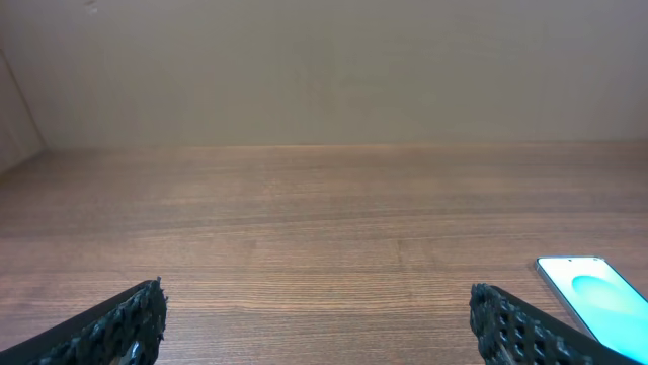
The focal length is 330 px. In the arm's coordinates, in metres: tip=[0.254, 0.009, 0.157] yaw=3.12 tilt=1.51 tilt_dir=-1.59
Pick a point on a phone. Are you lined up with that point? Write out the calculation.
Phone: pixel (605, 304)
Spot straight below the gripper: below the image
Gap right in the image: about 0.250 m
Gap up in the image: about 0.134 m
Image right, in the arm's axes = (cos(yaw), sin(yaw)) = (cos(3.12), sin(3.12)) = (-1.000, 0.022)
Image up, in the arm's axes = (-sin(yaw), cos(yaw)) = (-0.022, -1.000)
Move = gap right * image right + gap up * image up = 0.250 * (-1.000, 0.022) + 0.134 * (-0.022, -1.000) = (-0.253, -0.129) m
New position = tip + move = (0.254, 0.009) + (-0.253, -0.129) = (0.001, -0.120) m
Distance to move = sqrt((-0.253)^2 + (-0.129)^2) = 0.284 m
Lined up (within 0.02 m)? 0.284 >= 0.02, so no
